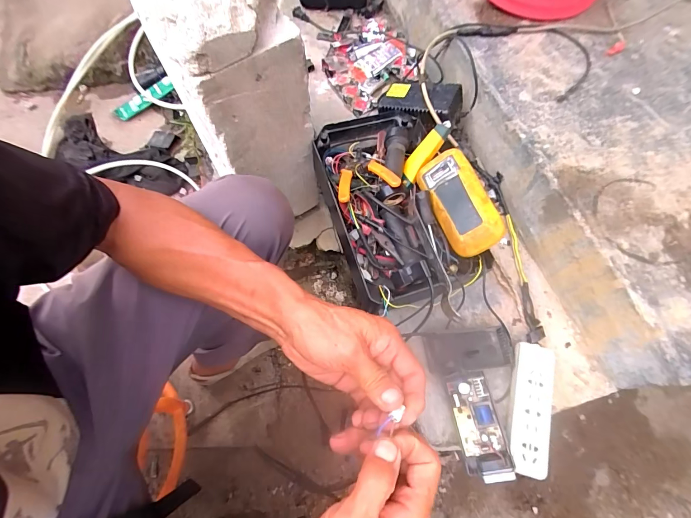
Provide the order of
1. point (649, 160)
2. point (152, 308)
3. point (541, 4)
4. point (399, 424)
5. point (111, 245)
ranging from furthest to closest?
point (541, 4), point (649, 160), point (152, 308), point (111, 245), point (399, 424)

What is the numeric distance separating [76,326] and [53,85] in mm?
1188

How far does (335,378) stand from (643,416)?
0.822m

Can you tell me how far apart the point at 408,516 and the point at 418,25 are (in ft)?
2.981

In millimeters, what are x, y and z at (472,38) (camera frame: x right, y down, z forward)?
(253, -438, 692)

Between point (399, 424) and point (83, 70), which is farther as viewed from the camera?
point (83, 70)

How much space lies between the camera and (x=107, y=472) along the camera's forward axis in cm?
40.5

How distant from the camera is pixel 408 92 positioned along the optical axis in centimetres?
69.4

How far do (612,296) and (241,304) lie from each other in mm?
518

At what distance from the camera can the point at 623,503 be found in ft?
2.255

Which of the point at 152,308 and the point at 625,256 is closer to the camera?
the point at 152,308

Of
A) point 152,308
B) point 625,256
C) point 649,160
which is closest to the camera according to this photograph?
point 152,308

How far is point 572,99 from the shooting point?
24.72 inches

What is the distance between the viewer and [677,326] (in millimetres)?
458

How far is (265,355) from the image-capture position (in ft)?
2.593

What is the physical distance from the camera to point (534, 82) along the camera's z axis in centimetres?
64.5

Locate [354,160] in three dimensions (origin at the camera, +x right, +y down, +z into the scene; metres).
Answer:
(0.017, -0.180, 0.634)

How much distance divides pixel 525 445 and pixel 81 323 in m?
0.602

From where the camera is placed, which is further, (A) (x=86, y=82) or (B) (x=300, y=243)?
(A) (x=86, y=82)

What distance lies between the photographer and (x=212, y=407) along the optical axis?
0.752m

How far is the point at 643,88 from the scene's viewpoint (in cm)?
64.3

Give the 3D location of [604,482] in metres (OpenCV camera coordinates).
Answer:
(0.522, 0.451, 0.702)

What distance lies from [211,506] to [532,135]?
910 millimetres
